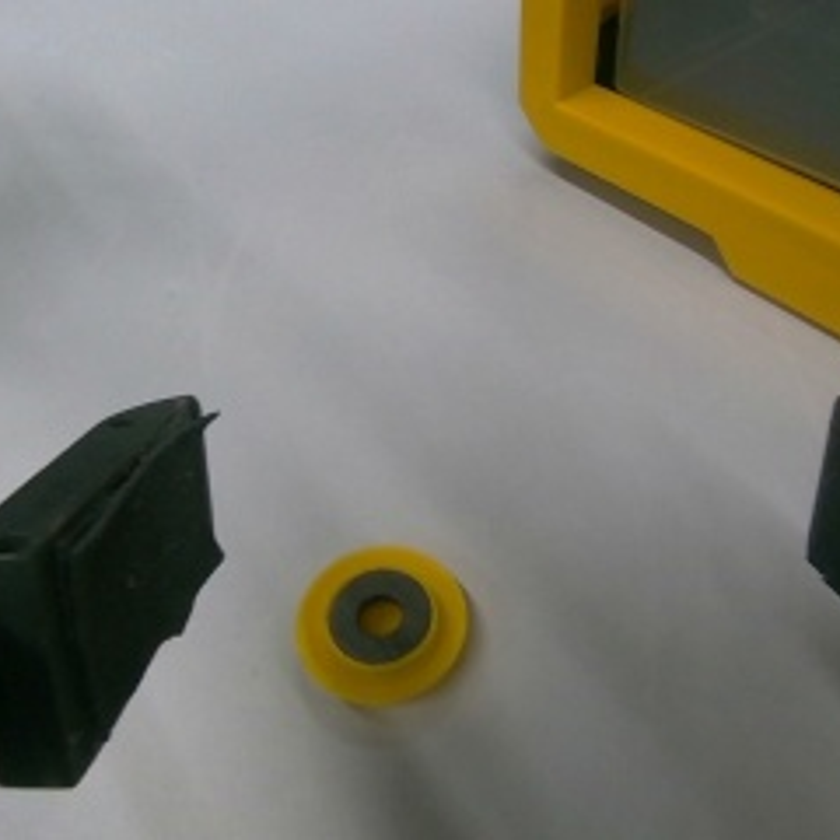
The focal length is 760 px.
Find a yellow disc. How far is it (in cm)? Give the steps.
Location: (365, 607)
Opposite edges: (299, 626), (467, 626)
Apparent size = 467 - 299 = 168 px
Physical size ≈ 2.9 cm
Distance from the camera = focal length * physical size / apparent size = 760 * 2.9 / 168 = 13.1 cm
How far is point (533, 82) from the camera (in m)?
0.206
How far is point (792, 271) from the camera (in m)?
0.175
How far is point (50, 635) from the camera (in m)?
0.065
